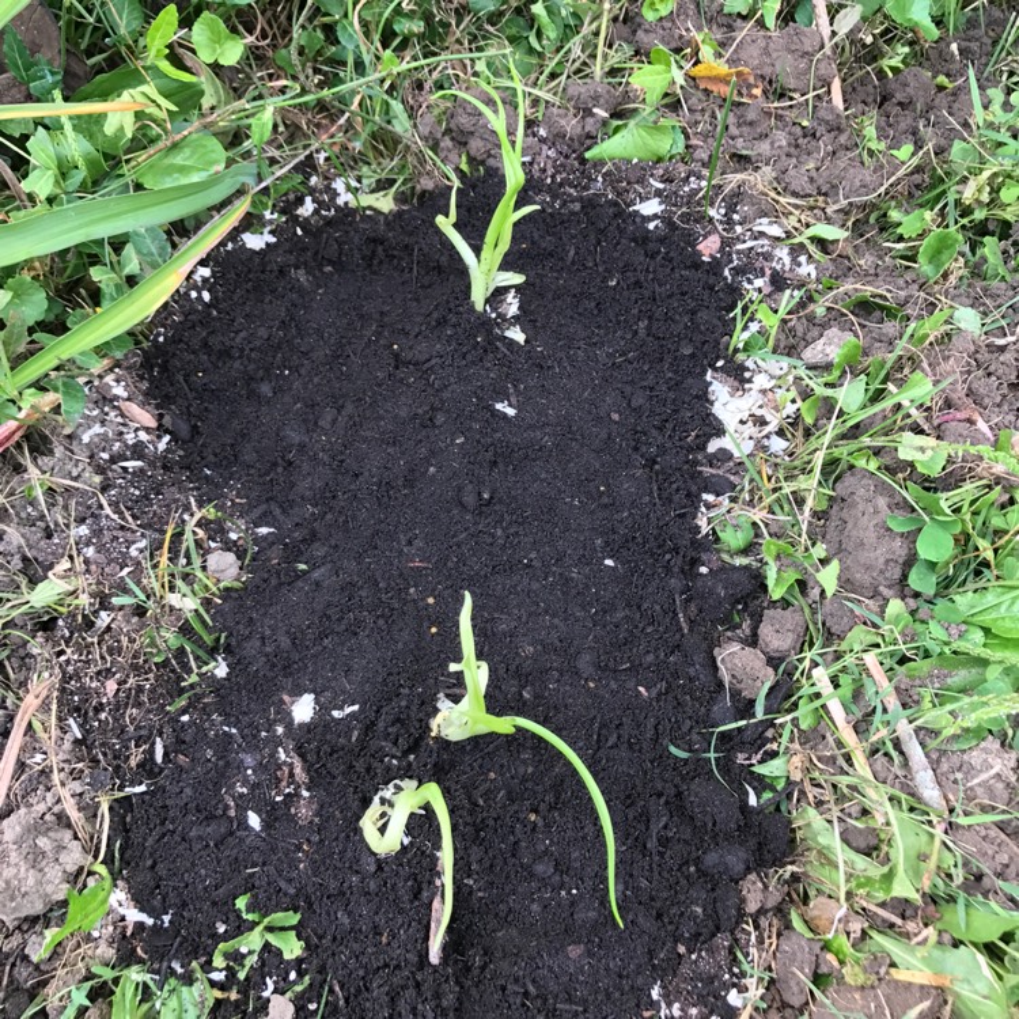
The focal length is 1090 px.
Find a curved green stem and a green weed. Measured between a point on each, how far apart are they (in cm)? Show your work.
Curved green stem: pixel (590, 791), depth ≈ 45.3 cm
Green weed: pixel (258, 939), depth ≈ 47.1 cm
Gap in the image plane ≈ 15.8 cm
Depth gap = 47.1 - 45.3 = 1.8 cm
Total distance = √(gap in the image plane² + depth gap²) = √(15.8² + 1.8²) = 15.9 cm
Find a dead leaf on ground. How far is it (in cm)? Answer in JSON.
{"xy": [724, 78], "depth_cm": 61.0}
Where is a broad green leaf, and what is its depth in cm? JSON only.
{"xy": [128, 305], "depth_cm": 52.5}
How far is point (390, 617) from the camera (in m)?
0.52
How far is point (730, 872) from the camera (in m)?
0.49
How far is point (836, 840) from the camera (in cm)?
48.4
